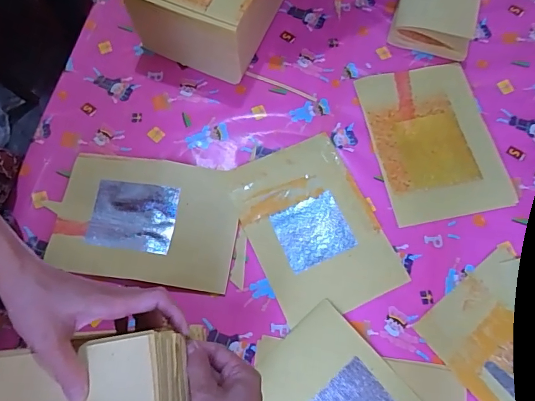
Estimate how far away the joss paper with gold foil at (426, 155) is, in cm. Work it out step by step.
Endpoints: (414, 69), (461, 216)
Physical size ~ 21.5 cm
Size in pixels = sqrt((461 - 414)**2 + (216 - 69)**2) = 154 px
Focal length ~ 420 px
Depth = focal length * physical size / size in pixels = 420 * 21.5 / 154 = 58.6 cm
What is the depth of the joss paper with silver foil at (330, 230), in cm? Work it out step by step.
Endpoints: (278, 151), (353, 309)
Physical size ~ 22.7 cm
Size in pixels = sqrt((353 - 278)**2 + (309 - 151)**2) = 175 px
Depth = focal length * physical size / size in pixels = 420 * 22.7 / 175 = 54.5 cm
